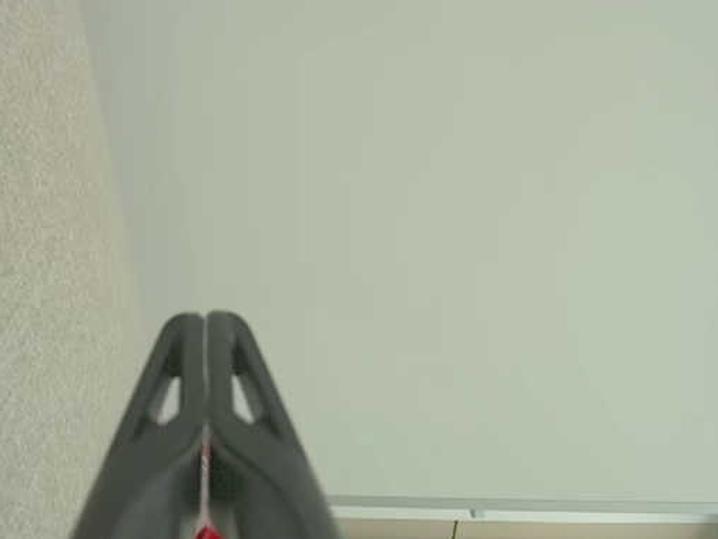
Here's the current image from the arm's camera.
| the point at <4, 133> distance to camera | 242 millimeters |
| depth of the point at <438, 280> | 797 millimeters |
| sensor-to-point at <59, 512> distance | 278 millimeters |
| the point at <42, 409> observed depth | 267 millimeters |
